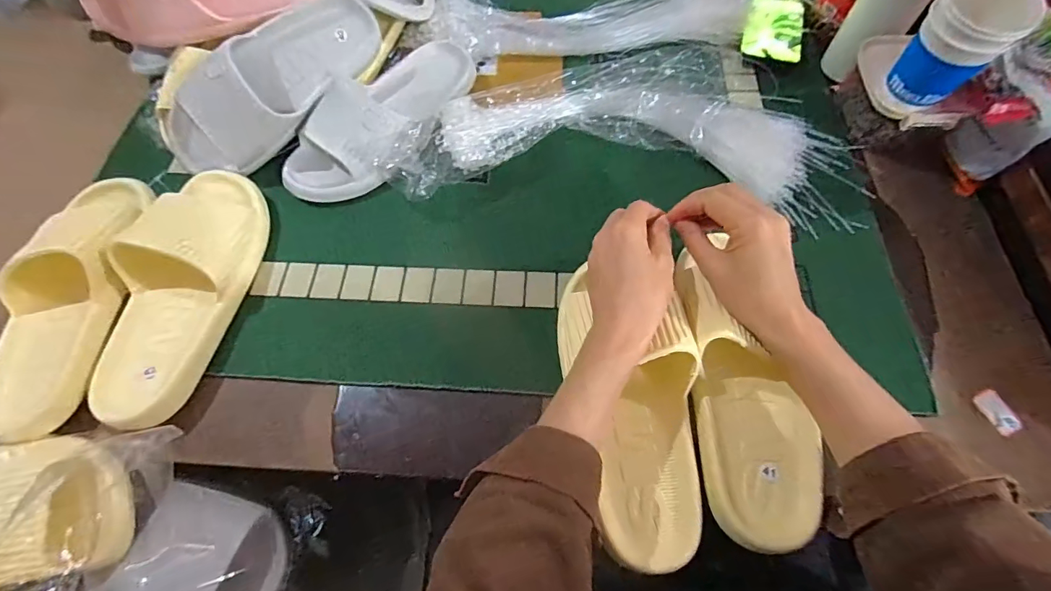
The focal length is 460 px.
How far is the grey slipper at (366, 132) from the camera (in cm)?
51.9
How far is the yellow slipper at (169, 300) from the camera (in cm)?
42.4
